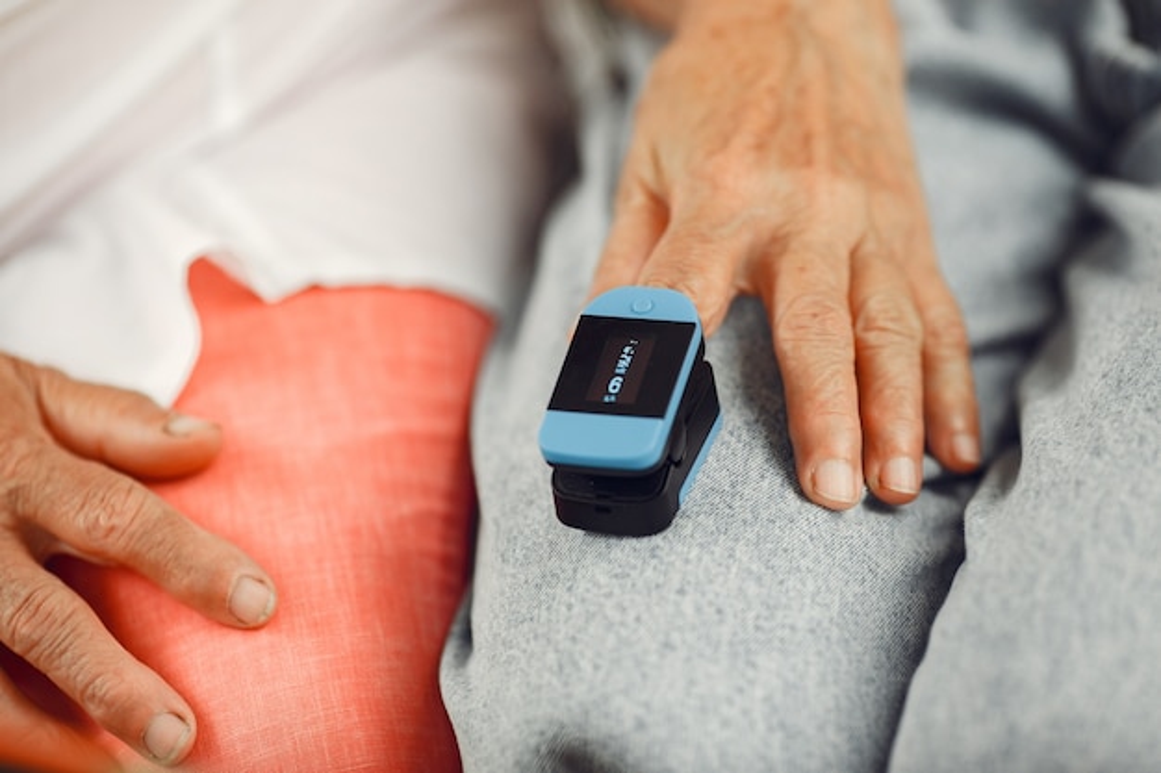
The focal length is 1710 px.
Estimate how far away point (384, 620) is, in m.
0.43
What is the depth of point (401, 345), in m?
0.50
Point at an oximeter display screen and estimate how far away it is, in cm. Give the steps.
Pixel: (622, 366)
Edge pixels: (553, 392), (692, 334)
Size in the image = √((692 − 553)² + (392 − 334)²) = 151 px
Actual size ≈ 3.5 cm
Depth = focal length × actual size / size in the image = 1710 × 3.5 / 151 = 39.6 cm
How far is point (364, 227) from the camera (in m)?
0.51
